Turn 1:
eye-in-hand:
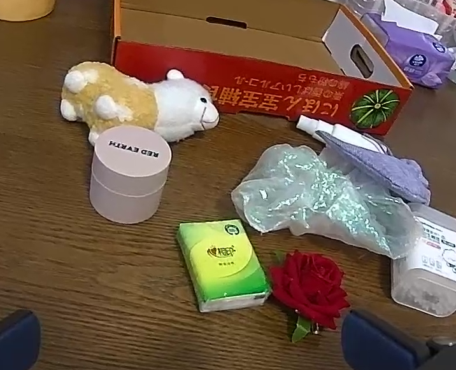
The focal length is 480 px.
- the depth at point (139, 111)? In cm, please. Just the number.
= 36.6
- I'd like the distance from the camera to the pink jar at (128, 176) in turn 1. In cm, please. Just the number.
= 31.2
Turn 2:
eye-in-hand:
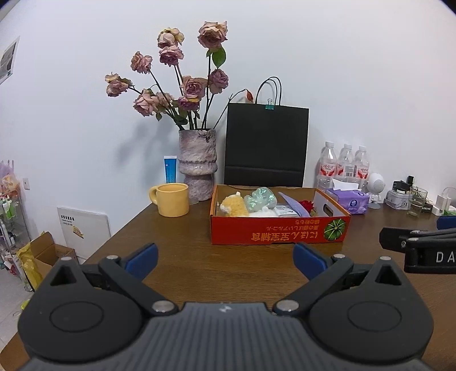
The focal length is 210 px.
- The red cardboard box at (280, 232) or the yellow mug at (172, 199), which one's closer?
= red cardboard box
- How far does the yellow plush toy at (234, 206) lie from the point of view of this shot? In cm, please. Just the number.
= 46.9
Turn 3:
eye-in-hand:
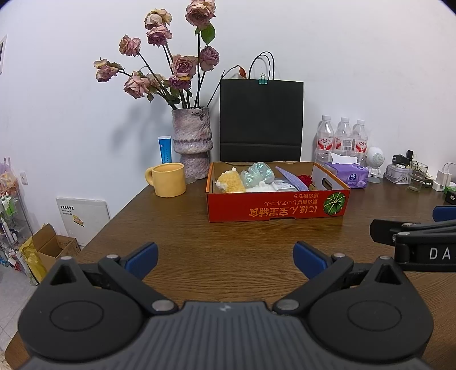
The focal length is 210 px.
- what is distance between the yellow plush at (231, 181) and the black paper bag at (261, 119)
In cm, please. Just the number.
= 25.6
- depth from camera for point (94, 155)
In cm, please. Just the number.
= 84.4
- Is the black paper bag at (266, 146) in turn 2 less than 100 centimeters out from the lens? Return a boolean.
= true
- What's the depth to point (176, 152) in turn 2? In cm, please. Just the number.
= 79.8
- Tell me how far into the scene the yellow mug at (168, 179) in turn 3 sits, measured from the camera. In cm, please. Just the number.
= 56.4
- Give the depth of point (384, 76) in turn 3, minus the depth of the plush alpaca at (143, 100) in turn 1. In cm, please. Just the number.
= 20.5
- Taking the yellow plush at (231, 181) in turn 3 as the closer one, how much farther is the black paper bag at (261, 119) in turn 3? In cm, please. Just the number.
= 14.3
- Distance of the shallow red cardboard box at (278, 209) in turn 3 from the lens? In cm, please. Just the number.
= 44.4
